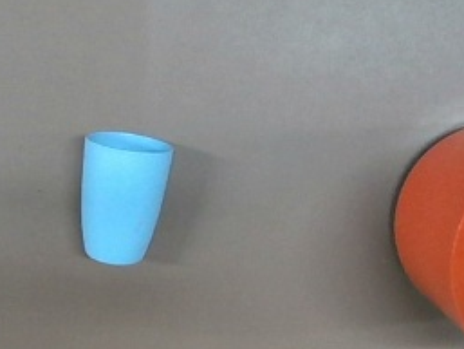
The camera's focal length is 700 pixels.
breadth of the small light-blue cup (millimeters) = 70
the small light-blue cup camera distance (millimeters) = 581
the small light-blue cup real-world length (millimeters) = 120
